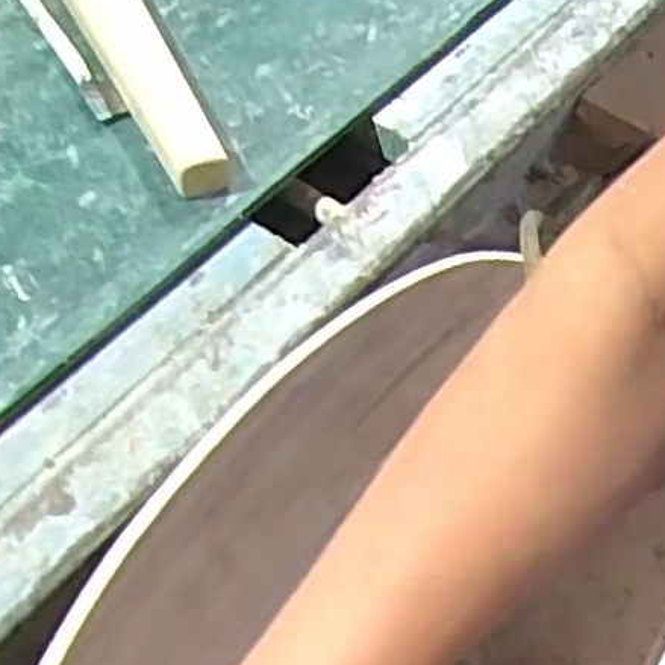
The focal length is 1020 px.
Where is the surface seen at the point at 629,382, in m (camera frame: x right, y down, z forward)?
(0.080, 0.014, 0.274)

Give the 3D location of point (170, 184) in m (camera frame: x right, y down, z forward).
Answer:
(-0.094, -0.086, 0.589)

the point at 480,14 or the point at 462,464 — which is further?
the point at 480,14

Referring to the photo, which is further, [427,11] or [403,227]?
[427,11]

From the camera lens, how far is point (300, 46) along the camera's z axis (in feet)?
2.178

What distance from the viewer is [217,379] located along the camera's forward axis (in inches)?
20.74

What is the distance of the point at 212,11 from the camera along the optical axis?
686 mm

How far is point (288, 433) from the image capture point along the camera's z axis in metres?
0.537

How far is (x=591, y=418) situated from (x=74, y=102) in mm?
457

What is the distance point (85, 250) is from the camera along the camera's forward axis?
568 mm

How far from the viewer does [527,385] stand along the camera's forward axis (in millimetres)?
276

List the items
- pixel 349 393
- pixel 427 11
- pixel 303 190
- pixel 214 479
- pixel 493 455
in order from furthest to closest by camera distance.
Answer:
pixel 427 11
pixel 303 190
pixel 349 393
pixel 214 479
pixel 493 455

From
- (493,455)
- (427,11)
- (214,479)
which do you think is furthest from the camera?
(427,11)

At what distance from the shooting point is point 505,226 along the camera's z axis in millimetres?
820

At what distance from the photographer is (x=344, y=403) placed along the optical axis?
0.561 metres

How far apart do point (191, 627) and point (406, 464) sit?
23.7 centimetres

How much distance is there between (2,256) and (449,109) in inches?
11.24

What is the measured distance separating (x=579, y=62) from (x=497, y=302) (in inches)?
7.64

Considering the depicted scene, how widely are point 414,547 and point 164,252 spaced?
32.1 centimetres

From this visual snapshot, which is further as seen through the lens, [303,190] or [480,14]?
[480,14]

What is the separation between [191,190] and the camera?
1.921 feet

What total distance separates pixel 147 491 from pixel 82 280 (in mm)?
131

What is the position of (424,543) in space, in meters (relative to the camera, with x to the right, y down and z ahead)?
(0.026, 0.059, 0.282)
